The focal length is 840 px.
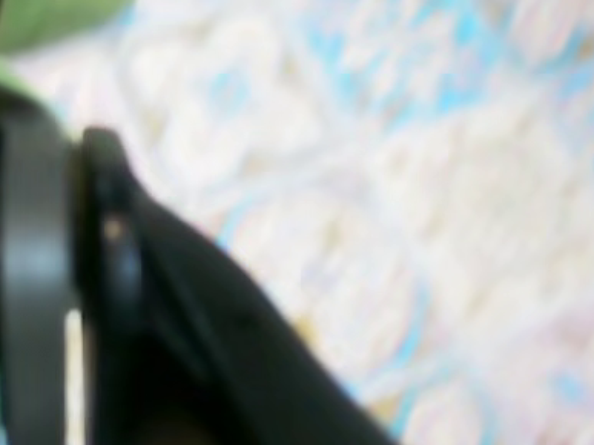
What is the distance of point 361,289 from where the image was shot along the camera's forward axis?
34.8 cm

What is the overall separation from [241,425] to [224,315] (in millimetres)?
16

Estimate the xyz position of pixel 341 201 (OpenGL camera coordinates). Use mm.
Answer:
(15, 8, -361)

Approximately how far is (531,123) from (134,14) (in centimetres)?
18.0

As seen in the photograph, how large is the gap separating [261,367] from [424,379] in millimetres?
274

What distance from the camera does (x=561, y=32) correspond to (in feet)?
1.439

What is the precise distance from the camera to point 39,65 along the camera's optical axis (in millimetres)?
337

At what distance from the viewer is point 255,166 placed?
353 mm

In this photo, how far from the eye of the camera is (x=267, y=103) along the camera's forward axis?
0.368 m

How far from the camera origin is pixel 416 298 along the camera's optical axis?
0.356 metres

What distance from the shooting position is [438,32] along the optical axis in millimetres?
414

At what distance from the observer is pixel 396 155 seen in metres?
0.380

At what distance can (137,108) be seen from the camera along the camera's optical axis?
345mm

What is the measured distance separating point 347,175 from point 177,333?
0.284 meters

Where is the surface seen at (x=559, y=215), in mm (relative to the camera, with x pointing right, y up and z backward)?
(104, 3, -396)

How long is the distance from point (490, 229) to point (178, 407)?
30.8 centimetres

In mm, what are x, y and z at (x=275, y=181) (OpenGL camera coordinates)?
(-10, 16, -354)
